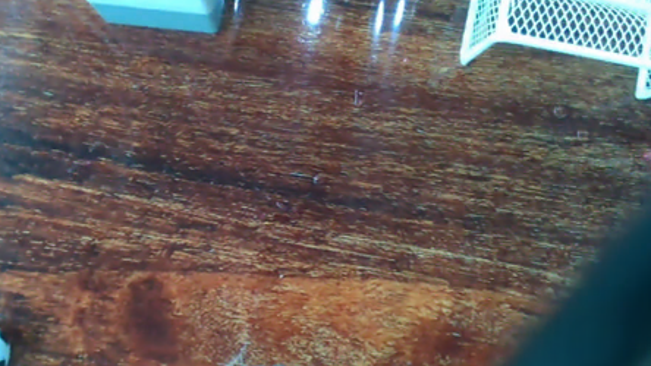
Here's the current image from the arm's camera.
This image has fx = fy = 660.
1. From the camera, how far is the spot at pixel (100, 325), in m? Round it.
0.39 meters.
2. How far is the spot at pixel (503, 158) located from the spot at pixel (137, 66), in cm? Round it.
23 centimeters.
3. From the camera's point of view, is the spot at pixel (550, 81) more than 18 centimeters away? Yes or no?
Yes.
